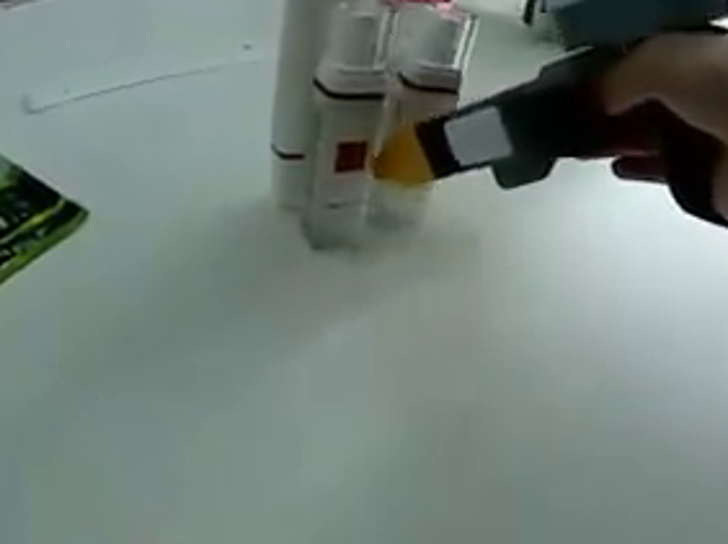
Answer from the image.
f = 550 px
distance between the white round table @ (427, 478) and pixel (427, 519): 1.6 cm
measured depth of pixel (427, 519): 16.5 cm
closer one (pixel (50, 284), pixel (104, 207)): pixel (50, 284)
Distance (pixel (409, 282), pixel (104, 207)): 17.5 cm
depth of the white round table @ (427, 478): 17.8 cm
Distance (pixel (94, 235), pixel (706, 34)): 28.1 cm
far object pixel (318, 416) vs pixel (706, 34): pixel (318, 416)
